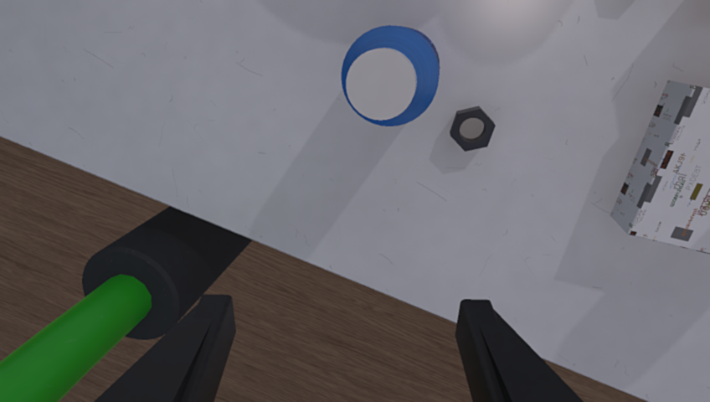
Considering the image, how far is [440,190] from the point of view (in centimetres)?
33.9

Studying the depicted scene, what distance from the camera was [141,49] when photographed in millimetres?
342

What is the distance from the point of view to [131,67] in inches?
13.70

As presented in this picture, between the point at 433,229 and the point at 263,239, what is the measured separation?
13.6 cm

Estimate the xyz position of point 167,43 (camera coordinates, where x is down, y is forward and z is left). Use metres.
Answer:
(-0.113, 0.337, 0.135)

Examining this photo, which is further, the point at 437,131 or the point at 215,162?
the point at 215,162

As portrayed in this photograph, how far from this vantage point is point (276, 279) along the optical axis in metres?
1.307

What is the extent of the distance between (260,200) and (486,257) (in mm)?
178

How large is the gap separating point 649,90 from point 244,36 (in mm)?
267

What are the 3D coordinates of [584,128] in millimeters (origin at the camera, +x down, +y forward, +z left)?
(-48, 308, -151)

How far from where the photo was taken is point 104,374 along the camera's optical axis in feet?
5.076

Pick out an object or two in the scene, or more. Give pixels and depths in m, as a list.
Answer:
- nut [474, 141]: 0.312 m
- bottle [390, 74]: 0.200 m
- box [671, 173]: 0.276 m

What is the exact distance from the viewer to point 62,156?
38.4 cm

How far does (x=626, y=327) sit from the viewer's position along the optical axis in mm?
349

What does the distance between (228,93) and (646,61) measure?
278 millimetres

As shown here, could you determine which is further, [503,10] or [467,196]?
[467,196]

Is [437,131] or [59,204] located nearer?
[437,131]

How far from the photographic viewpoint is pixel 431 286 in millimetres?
366
